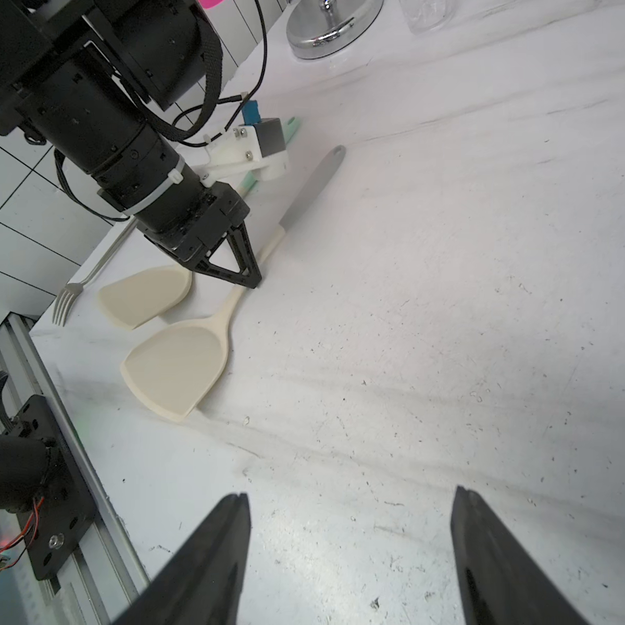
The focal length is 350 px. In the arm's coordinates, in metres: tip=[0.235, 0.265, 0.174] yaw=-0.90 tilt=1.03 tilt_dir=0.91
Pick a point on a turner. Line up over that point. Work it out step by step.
Turner: pixel (171, 370)
Spot straight below the gripper: (437, 521)
Error right in the image ~ -0.243 m
Error up in the image ~ 0.120 m
Image right, in the arm's axes = (cos(yaw), sin(yaw)) = (cos(-0.90), sin(-0.90)) = (0.622, -0.783)
Image up, in the arm's axes = (-sin(yaw), cos(yaw)) = (0.783, 0.622)
Move = error right * image right + error up * image up = -0.243 * (0.622, -0.783) + 0.120 * (0.783, 0.622) = (-0.057, 0.265) m
Target = tip + move = (0.235, 0.265) + (-0.057, 0.265) = (0.178, 0.530) m
Length of the move = sqrt((-0.057)**2 + 0.265**2) = 0.271 m
Lined up before the move (within 0.02 m)? 0.271 >= 0.02, so no
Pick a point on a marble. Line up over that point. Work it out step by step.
Marble: pixel (550, 313)
Spot straight below the gripper: (437, 521)
Error right in the image ~ 0.093 m
Error up in the image ~ 0.119 m
Image right, in the arm's axes = (cos(yaw), sin(yaw)) = (cos(-0.90), sin(-0.90)) = (0.622, -0.783)
Image up, in the arm's axes = (-sin(yaw), cos(yaw)) = (0.783, 0.622)
Move = error right * image right + error up * image up = 0.093 * (0.622, -0.783) + 0.119 * (0.783, 0.622) = (0.151, 0.001) m
Target = tip + move = (0.235, 0.265) + (0.151, 0.001) = (0.386, 0.266) m
Length of the move = sqrt(0.151**2 + 0.001**2) = 0.151 m
Lined up before the move (within 0.02 m)? 0.151 >= 0.02, so no
